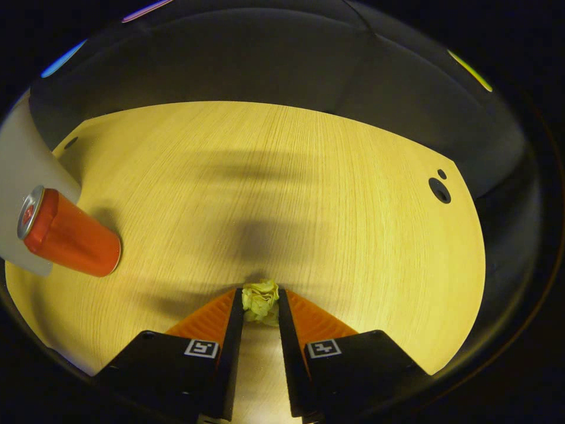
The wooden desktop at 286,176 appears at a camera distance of 21.8 centimeters.
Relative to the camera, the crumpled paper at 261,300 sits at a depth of 12.5 centimeters.
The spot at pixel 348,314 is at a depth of 14.8 centimeters.
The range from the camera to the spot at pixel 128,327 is 10.2 centimeters.
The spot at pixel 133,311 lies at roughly 11.3 centimeters from the camera.
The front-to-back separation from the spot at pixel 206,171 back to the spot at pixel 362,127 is 10.5 centimeters.
